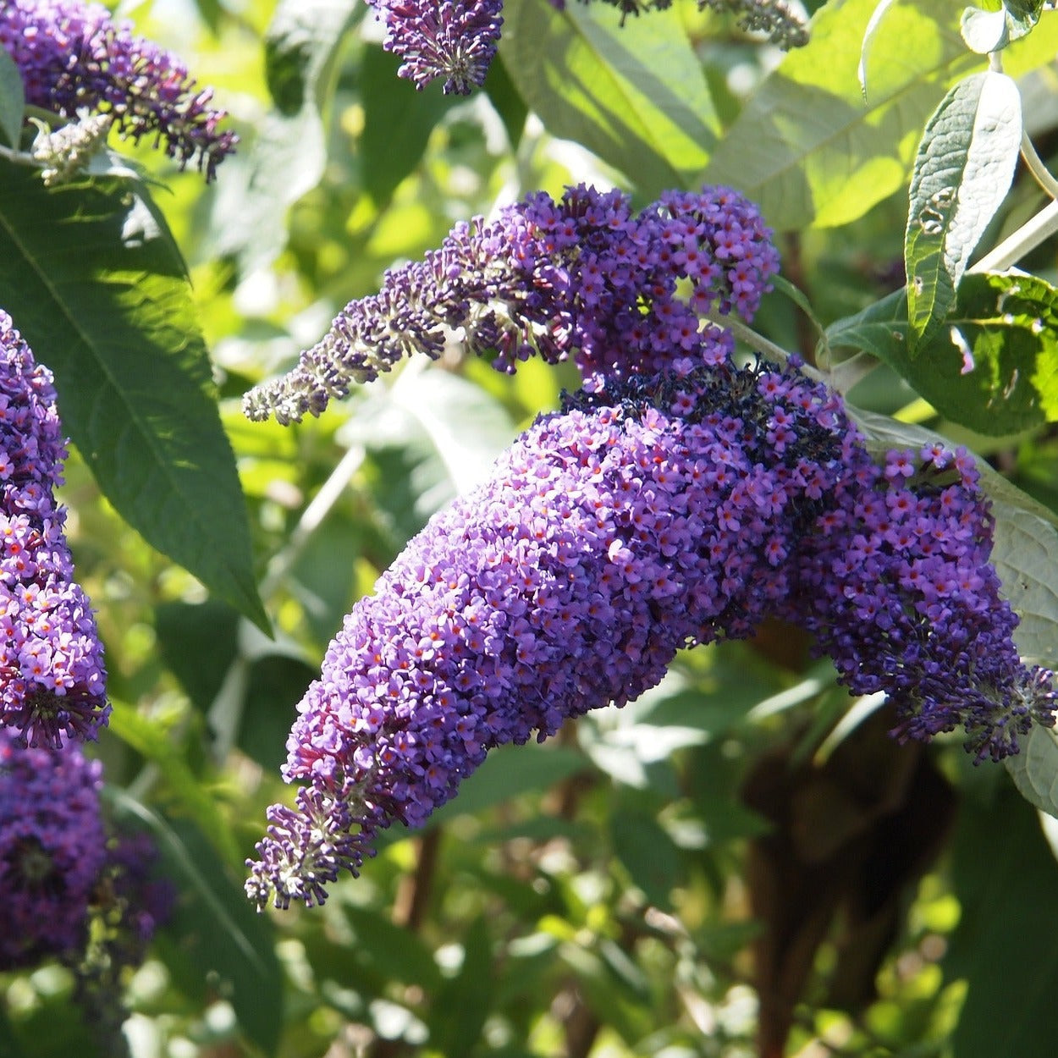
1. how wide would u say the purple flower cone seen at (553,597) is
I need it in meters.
I'd say 0.064m.
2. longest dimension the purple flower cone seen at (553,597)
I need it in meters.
Approximately 0.187m.
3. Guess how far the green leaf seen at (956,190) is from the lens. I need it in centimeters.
Estimated at 53.2cm.
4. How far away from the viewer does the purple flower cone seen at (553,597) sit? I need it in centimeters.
The camera is 49.9cm from the purple flower cone seen at (553,597).
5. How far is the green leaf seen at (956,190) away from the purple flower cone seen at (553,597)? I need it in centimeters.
The distance is about 15.1cm.
